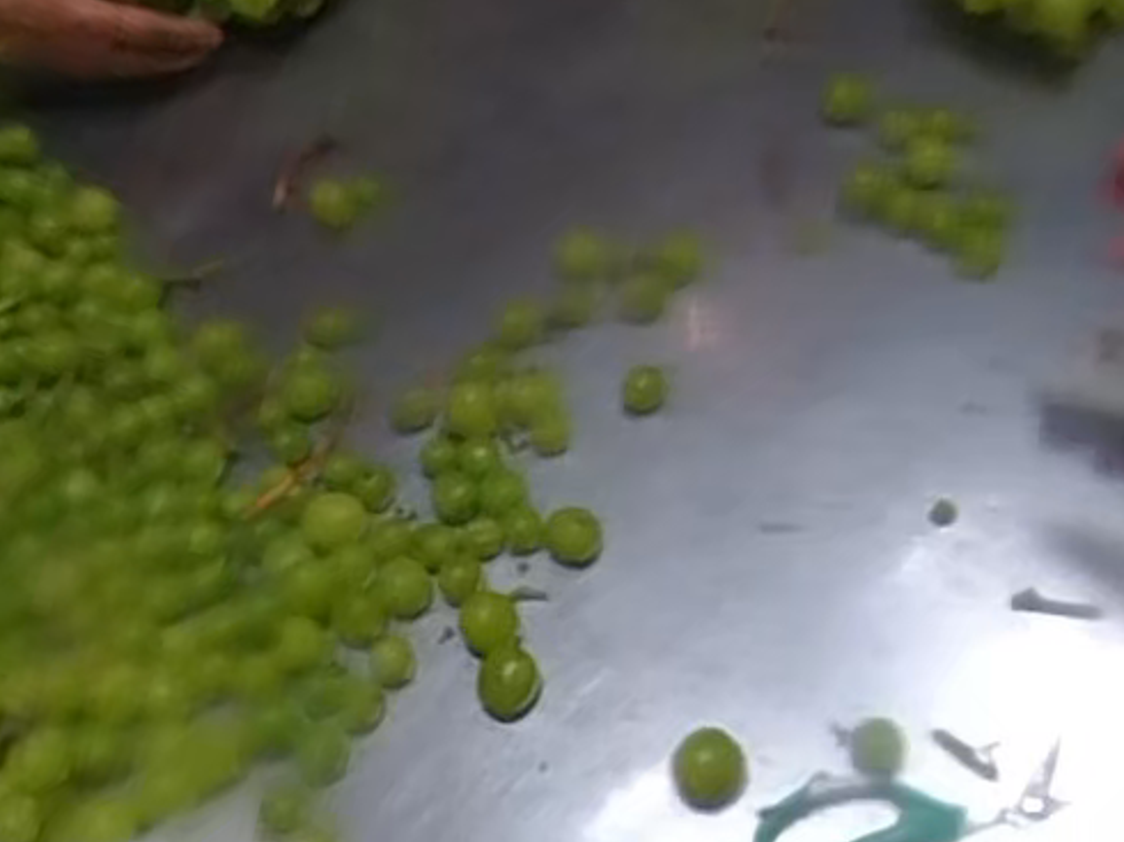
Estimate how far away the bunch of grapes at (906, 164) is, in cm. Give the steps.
Edges: (822, 111), (1013, 213)
Physical span ≈ 11.4 cm
Span in the image = √((1013 − 822)² + (213 − 111)²) = 217 px
Focal length ≈ 1380 px
Distance = focal length × physical span / span in the image = 1380 × 11.4 / 217 = 72.5 cm
